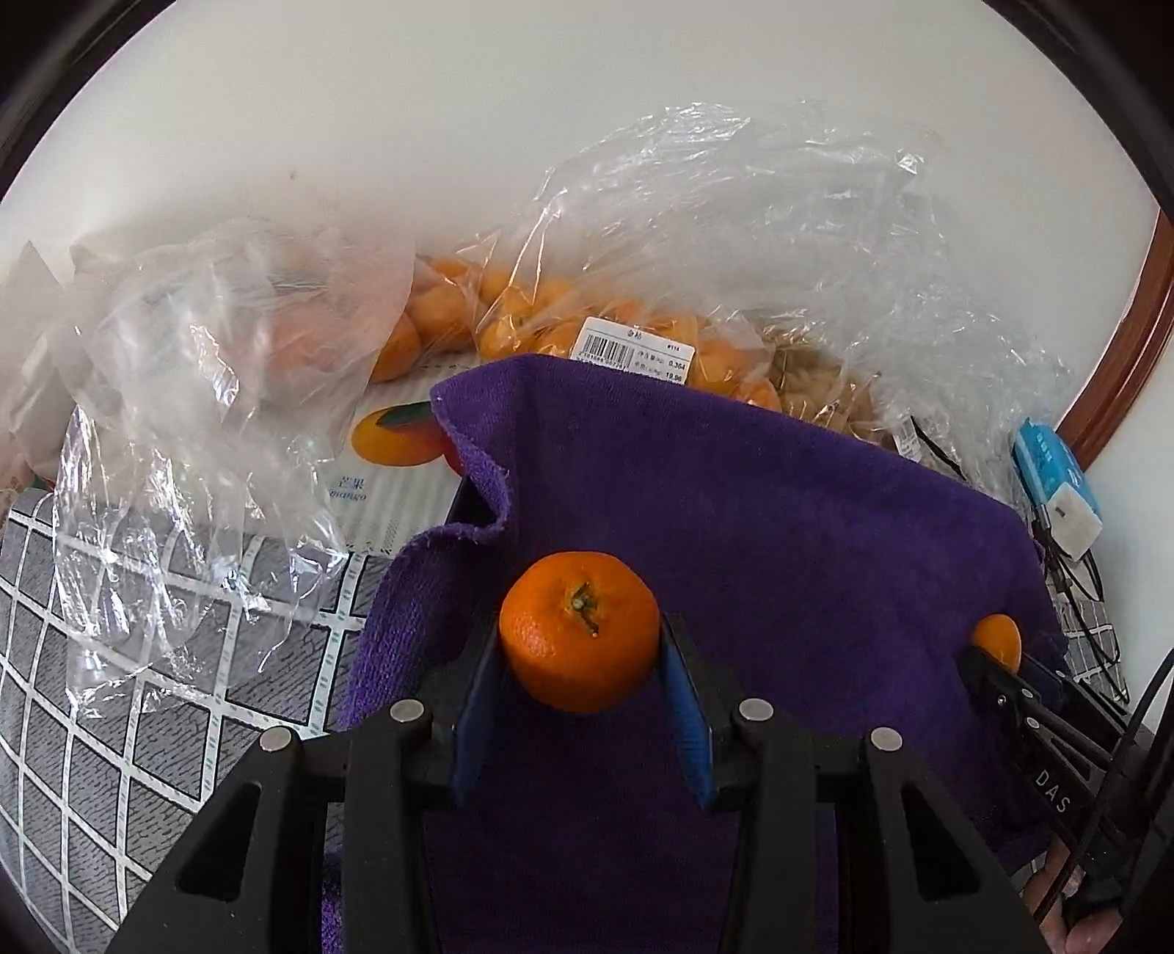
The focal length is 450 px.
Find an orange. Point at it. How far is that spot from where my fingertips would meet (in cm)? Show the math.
Where the fingertips would meet: pixel (578, 627), depth: about 13.1 cm
Orange: pixel (580, 621), depth: about 10.0 cm
Ahead = object depth - fingertip depth = 10.0 - 13.1 = -3.1 cm
Right of the fingertips: about 0.0 cm
Down from the fingertips: about -1.0 cm
Straight-line distance = sqrt(ahead^2 + right^2 + down^2) = sqrt((-3.1)^2 + 0.0^2 + (-1.0)^2) = 3.3 cm
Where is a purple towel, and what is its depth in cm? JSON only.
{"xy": [817, 561], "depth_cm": 17.8}
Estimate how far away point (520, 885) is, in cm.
9.0
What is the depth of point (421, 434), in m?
0.193
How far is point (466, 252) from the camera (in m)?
0.214
